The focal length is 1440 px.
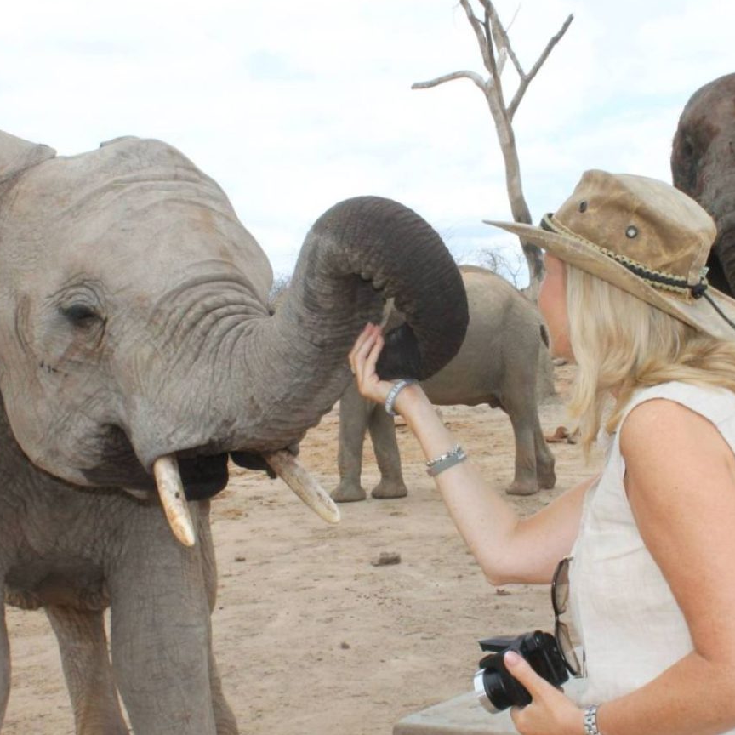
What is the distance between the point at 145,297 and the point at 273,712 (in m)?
2.54

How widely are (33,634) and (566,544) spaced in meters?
4.56

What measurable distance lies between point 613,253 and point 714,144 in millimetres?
3717

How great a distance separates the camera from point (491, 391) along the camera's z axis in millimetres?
10128

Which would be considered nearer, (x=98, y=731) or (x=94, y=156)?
(x=94, y=156)

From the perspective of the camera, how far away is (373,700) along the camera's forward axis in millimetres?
5174

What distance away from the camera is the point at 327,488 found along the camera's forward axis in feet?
34.7

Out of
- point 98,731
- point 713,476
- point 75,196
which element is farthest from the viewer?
point 98,731

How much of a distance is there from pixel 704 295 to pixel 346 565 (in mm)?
5635

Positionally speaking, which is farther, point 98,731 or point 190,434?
point 98,731

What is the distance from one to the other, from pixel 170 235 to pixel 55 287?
11.2 inches

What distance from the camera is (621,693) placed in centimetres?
202

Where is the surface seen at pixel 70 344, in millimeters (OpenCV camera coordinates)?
(-643, -49, 3128)

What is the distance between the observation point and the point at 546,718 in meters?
2.04

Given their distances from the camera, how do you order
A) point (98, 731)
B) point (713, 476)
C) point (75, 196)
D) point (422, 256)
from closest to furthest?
1. point (713, 476)
2. point (422, 256)
3. point (75, 196)
4. point (98, 731)

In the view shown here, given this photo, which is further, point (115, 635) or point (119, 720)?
point (119, 720)

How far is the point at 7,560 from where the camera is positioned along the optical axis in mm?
3385

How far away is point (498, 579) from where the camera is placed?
255 centimetres

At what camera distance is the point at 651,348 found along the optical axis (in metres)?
2.01

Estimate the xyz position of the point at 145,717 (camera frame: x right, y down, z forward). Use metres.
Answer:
(-0.52, 0.82, 3.38)

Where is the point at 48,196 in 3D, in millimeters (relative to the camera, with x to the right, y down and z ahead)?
(-724, -390, 3284)

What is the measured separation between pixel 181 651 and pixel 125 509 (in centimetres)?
36

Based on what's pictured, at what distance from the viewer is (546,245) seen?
2087 mm
